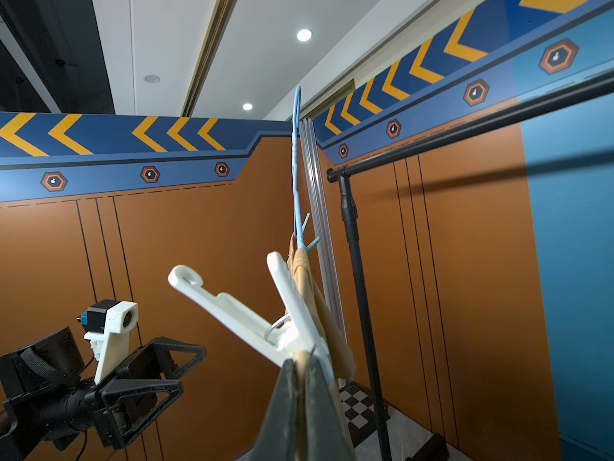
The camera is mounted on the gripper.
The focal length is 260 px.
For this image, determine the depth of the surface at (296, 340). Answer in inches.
around 3.9 in
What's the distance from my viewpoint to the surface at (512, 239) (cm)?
around 51.5 cm
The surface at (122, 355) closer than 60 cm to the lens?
yes
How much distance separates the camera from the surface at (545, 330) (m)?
around 0.499 m
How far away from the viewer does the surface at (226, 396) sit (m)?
around 0.785 m
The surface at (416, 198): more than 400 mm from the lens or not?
yes
